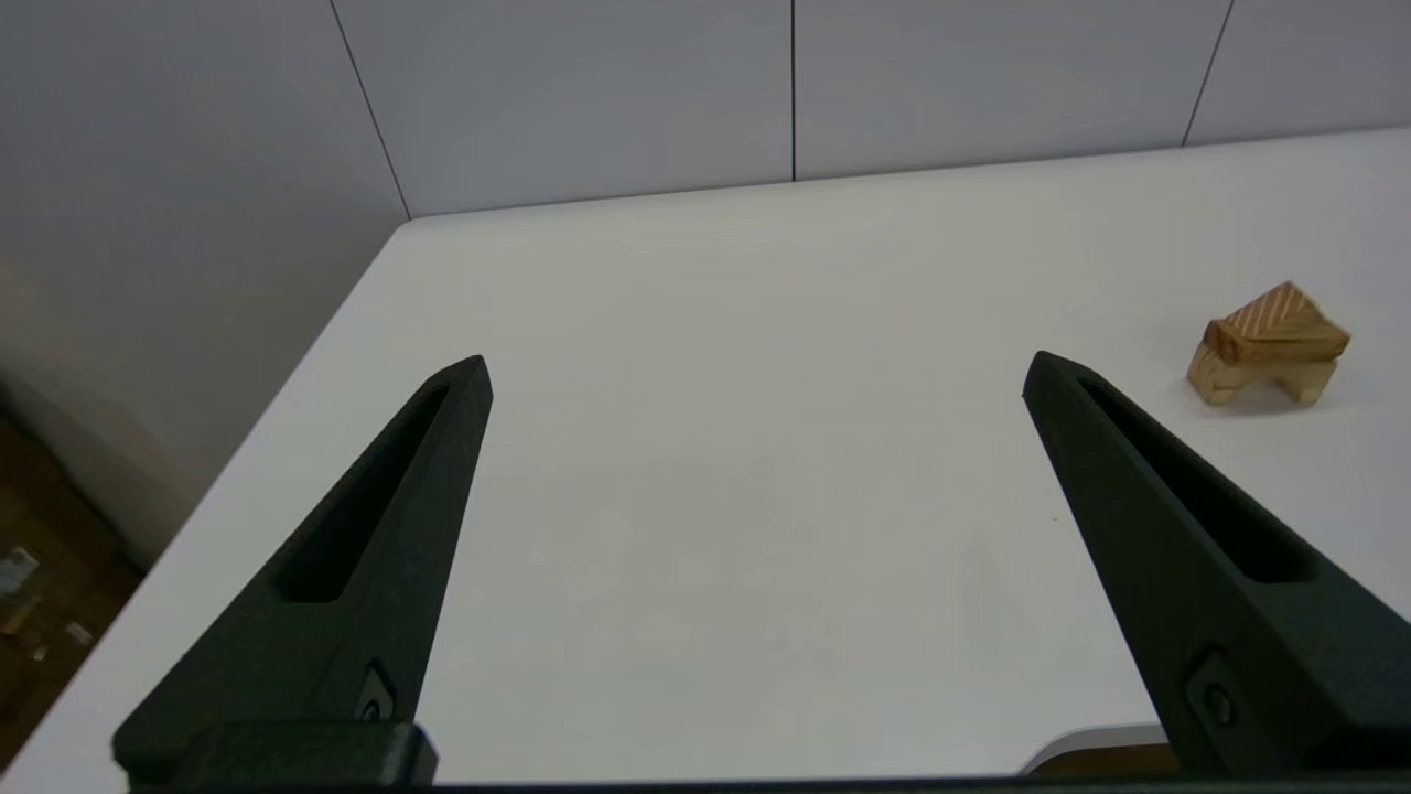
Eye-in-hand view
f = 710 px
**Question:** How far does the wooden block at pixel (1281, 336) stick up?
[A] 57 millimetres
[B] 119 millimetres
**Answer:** A

